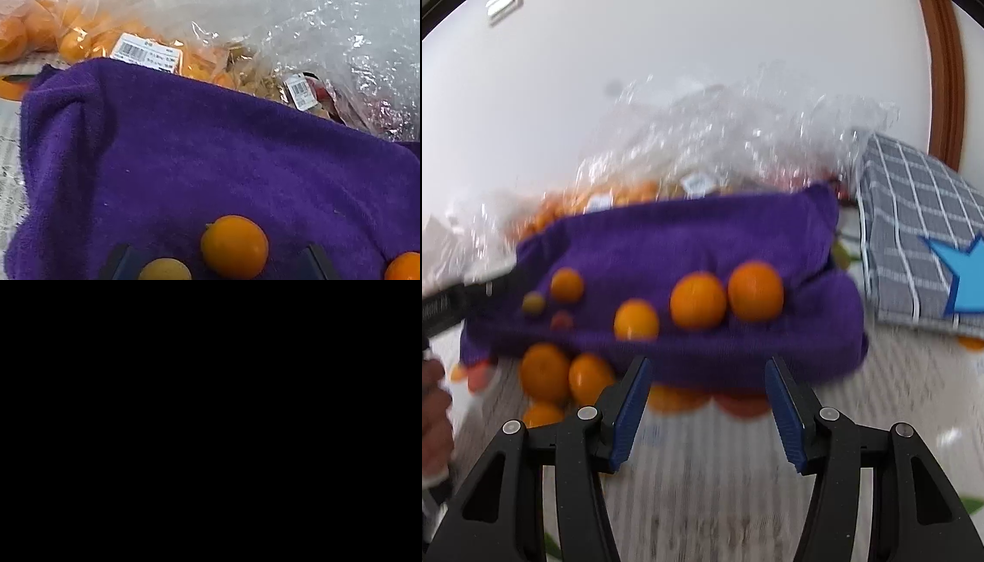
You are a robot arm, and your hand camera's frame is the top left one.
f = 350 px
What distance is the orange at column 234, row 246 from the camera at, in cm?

16.2cm.

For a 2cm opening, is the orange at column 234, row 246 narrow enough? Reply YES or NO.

NO.

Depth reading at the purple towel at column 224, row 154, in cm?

25.8cm.

